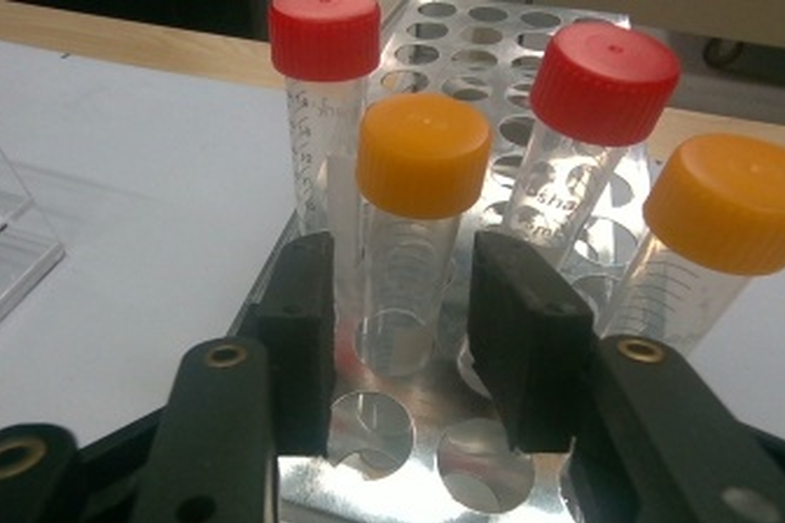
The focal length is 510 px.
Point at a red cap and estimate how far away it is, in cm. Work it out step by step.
Position in the image: (323, 29)
Endpoints: (272, 40), (379, 40)
Span in the image = 379 - 272 = 107 px
True span: about 2.0 cm
Distance = focal length * true span / span in the image = 510 * 2.0 / 107 = 9.5 cm
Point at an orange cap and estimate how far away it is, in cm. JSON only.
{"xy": [739, 204], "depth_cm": 6.7}
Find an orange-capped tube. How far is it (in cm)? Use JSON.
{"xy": [424, 155], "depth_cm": 7.4}
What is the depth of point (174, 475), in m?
0.052
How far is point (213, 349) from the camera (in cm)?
7.4
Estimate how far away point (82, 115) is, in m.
0.313
